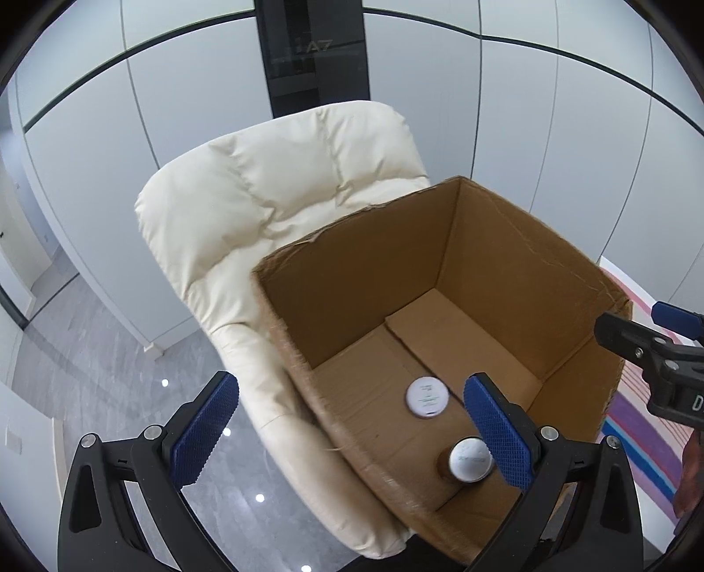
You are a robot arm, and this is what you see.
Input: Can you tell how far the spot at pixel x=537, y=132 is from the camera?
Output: Roughly 87.7 centimeters
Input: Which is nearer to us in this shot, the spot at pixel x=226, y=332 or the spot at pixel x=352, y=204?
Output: The spot at pixel x=226, y=332
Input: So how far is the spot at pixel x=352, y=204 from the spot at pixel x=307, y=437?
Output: Roughly 39.7 centimeters
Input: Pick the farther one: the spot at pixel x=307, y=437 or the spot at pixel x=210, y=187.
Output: The spot at pixel x=210, y=187
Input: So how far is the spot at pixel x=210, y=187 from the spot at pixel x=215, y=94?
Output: Roughly 49.3 centimeters
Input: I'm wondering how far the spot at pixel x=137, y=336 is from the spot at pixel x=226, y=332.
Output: Roughly 83.8 centimeters
